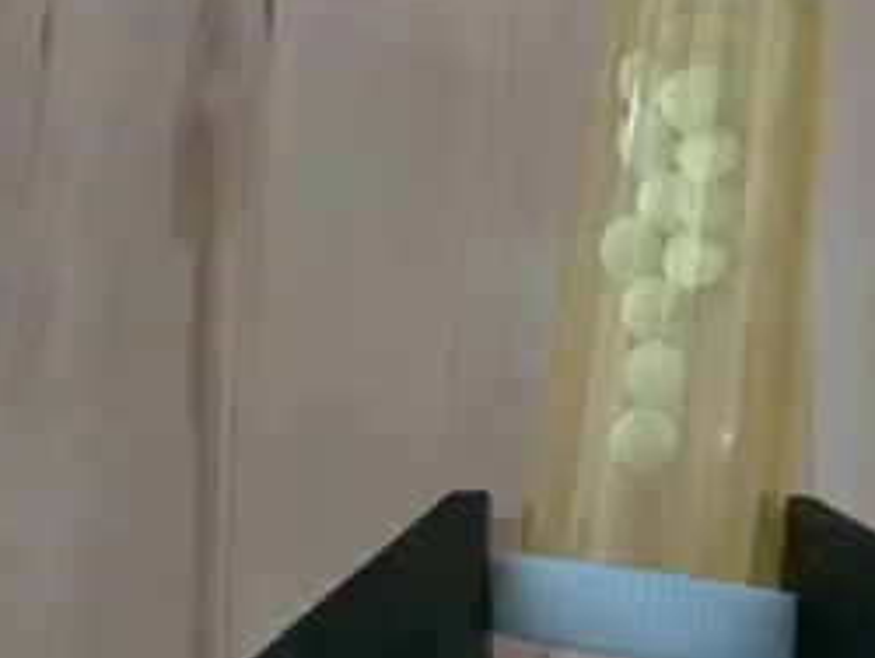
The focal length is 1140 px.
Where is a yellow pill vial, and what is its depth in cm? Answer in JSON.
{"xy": [642, 568], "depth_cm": 9.2}
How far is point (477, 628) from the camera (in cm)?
8.7
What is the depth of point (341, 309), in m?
0.270
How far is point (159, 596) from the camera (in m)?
0.263
